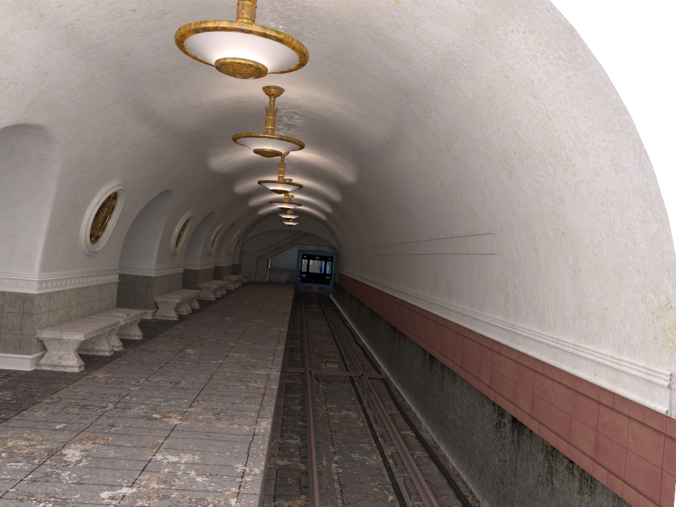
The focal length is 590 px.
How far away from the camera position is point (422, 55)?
523 cm

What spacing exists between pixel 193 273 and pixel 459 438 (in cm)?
1314

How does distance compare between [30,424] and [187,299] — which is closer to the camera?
[30,424]

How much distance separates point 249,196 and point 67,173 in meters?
13.0

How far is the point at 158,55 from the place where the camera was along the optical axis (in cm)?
625

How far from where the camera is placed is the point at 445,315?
892 centimetres

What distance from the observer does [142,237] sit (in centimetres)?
1336

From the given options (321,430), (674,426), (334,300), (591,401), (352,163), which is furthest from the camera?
(334,300)

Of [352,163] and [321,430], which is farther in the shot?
[352,163]

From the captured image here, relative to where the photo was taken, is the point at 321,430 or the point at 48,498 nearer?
the point at 48,498

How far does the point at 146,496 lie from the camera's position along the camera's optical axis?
403 cm

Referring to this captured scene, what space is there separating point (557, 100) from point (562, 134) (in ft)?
0.95

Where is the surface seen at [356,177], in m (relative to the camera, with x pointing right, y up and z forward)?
(0.39, 1.65, 12.69)

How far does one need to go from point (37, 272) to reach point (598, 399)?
21.6ft

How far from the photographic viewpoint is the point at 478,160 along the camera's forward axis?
6.04 m

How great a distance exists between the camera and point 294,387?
40.3 ft

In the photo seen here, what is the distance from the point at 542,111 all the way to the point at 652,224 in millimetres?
1209

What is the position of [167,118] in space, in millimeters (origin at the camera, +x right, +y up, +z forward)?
(-2440, 1930, 8371)

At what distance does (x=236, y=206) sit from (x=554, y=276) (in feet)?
54.6

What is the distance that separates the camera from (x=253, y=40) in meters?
4.10

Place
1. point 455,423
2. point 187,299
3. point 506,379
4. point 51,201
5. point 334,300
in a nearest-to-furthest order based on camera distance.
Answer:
point 506,379 < point 51,201 < point 455,423 < point 187,299 < point 334,300

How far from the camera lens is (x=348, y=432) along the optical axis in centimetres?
979

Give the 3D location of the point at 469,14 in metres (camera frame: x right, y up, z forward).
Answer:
(0.93, 1.69, 4.15)
